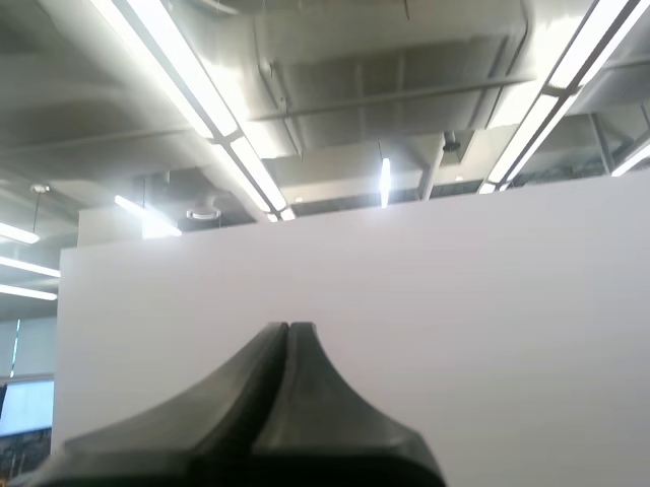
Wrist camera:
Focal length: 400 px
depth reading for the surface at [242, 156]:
9 feet
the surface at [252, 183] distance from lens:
10 feet
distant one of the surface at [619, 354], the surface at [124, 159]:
The surface at [124, 159]
